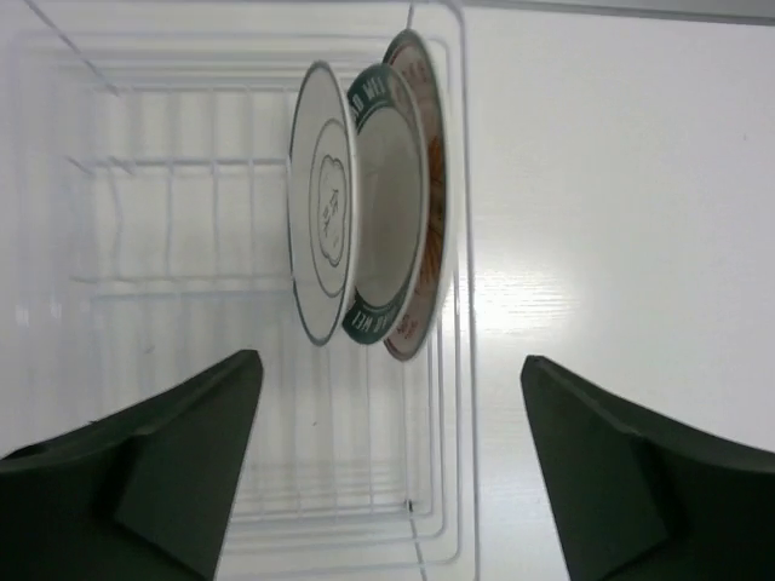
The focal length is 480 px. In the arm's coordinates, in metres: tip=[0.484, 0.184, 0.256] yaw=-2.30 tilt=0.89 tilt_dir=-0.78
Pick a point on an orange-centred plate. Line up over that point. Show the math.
Orange-centred plate: pixel (432, 182)
Where the gripper would land: (375, 339)
Gap right in the image ≈ 0.027 m
Gap up in the image ≈ 0.082 m
Image right, in the arm's axes = (cos(yaw), sin(yaw)) = (cos(-2.30), sin(-2.30)) = (-0.666, -0.746)
Image up, in the arm's axes = (-sin(yaw), cos(yaw)) = (0.746, -0.666)
Move = gap right × image right + gap up × image up = 0.027 × (-0.666, -0.746) + 0.082 × (0.746, -0.666) = (0.043, -0.075) m
New position = tip + move = (0.484, 0.184) + (0.043, -0.075) = (0.527, 0.109) m
Distance to move = √(0.043² + (-0.075)²) = 0.086 m
Lined up before the move (within 0.02 m)? 0.086 ≥ 0.02, so no
